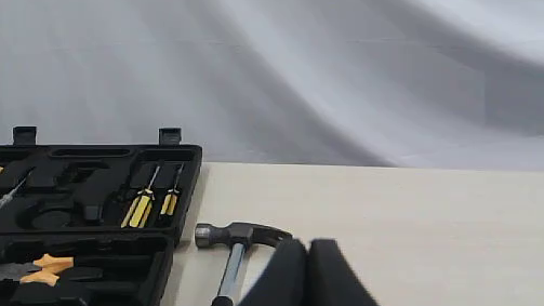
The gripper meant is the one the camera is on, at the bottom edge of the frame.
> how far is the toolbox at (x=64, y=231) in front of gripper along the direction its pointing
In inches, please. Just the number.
13.4
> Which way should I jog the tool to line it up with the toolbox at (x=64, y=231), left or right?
left
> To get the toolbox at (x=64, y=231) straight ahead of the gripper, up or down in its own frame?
down
